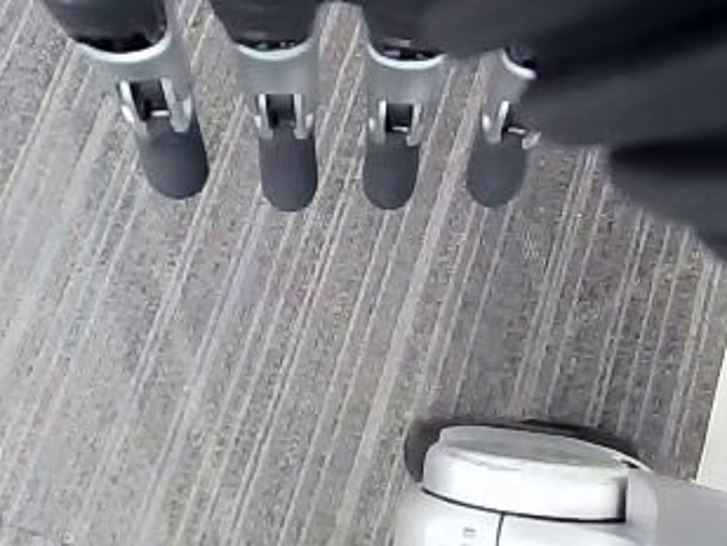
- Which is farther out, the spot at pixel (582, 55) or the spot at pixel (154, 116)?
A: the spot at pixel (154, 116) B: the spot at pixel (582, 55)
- A
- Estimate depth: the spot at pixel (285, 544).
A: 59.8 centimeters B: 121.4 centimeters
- A
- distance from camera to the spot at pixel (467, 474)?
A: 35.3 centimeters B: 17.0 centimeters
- A
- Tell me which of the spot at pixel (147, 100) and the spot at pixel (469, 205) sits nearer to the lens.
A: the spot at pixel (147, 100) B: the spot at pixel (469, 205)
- A
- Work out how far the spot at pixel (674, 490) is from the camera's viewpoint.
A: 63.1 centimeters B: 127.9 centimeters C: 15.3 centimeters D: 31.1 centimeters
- D
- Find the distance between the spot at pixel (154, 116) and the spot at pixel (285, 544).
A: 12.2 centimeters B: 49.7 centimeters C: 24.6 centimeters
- B
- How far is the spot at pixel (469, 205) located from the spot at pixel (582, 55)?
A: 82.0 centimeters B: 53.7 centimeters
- B
